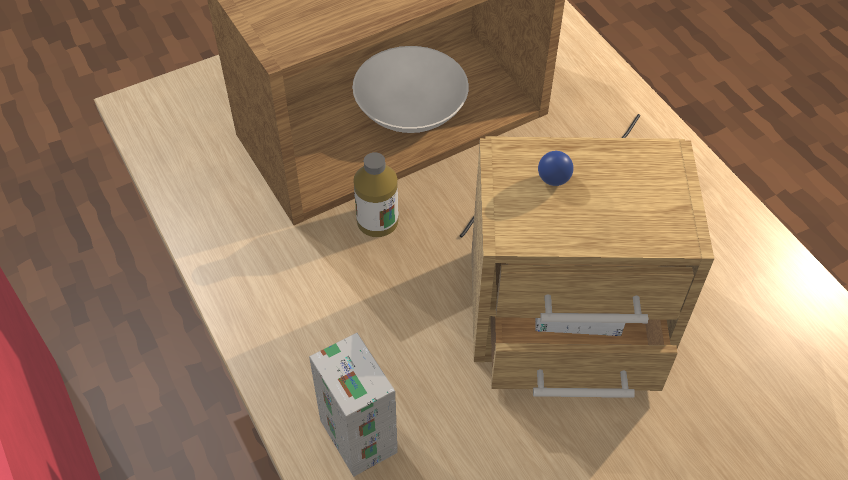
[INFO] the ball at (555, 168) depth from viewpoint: 4 ft
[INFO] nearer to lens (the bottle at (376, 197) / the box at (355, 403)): the box
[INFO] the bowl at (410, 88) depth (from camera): 5 ft
